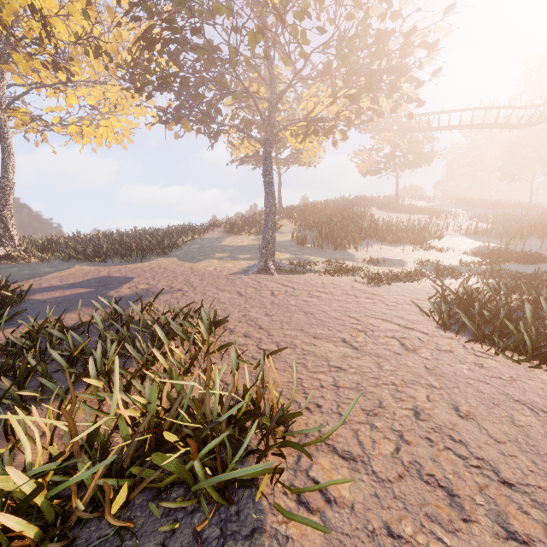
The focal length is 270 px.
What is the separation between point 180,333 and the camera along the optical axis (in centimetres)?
587

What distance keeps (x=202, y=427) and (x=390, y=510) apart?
6.93ft

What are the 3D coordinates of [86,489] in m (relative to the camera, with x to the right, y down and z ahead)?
(-1.96, 2.27, 2.88)

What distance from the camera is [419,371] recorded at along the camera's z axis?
5152mm

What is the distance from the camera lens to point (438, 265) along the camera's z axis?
46.7 feet

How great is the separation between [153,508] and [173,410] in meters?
0.97

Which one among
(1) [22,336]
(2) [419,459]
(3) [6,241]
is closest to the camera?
(2) [419,459]

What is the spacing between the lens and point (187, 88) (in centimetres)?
1231

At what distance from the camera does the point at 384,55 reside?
41.7 ft

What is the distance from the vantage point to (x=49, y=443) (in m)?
2.95

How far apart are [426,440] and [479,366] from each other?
2.72 m

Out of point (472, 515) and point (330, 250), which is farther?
point (330, 250)

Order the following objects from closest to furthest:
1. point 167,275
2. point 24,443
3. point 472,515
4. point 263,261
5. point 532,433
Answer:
1. point 24,443
2. point 472,515
3. point 532,433
4. point 167,275
5. point 263,261

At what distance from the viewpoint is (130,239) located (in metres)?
20.2

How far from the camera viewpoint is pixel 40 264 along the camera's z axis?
14.5 meters

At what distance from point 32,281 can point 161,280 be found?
5.30m

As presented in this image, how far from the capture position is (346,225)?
24.7 metres

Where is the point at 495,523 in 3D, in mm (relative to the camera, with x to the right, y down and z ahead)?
(2227, 2510, 2746)

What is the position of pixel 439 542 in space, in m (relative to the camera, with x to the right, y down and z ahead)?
(1.57, 2.53, 2.58)

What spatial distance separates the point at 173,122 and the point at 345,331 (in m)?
14.8

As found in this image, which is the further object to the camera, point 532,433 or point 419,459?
point 532,433

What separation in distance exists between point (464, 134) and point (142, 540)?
69105 mm

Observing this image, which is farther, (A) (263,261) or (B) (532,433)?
(A) (263,261)
